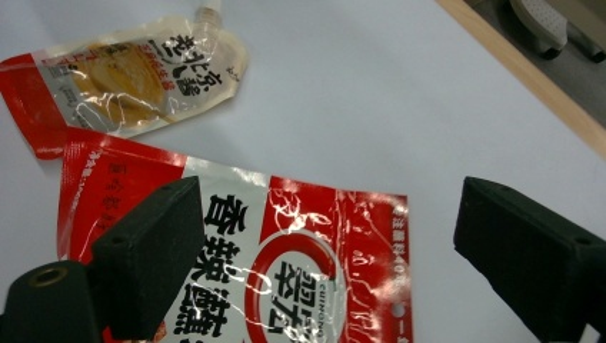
what depth is the point at column 355, row 176 at
Reply in plain English.
Roughly 24.1 cm.
Depth estimate for the point at column 423, row 50, please. Reply in plain English.
It's roughly 33.0 cm from the lens.
What distance is the point at column 270, row 29 from the camera at? Reply in plain English.
Roughly 29.0 cm from the viewpoint.
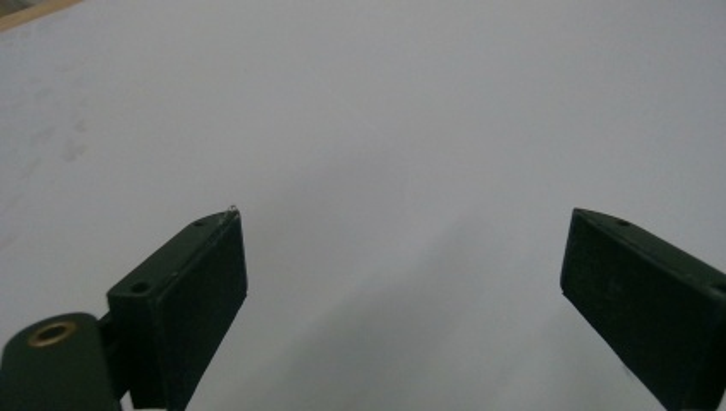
what depth is the point at column 458, row 327 at
Reply in plain English.
Roughly 13.4 cm.
Depth estimate for the point at column 610, row 321, please. Reply in plain English.
It's roughly 8.2 cm from the lens.
What distance is the point at column 548, row 88 from the camera at? Reply in plain English.
Roughly 20.3 cm from the viewpoint.
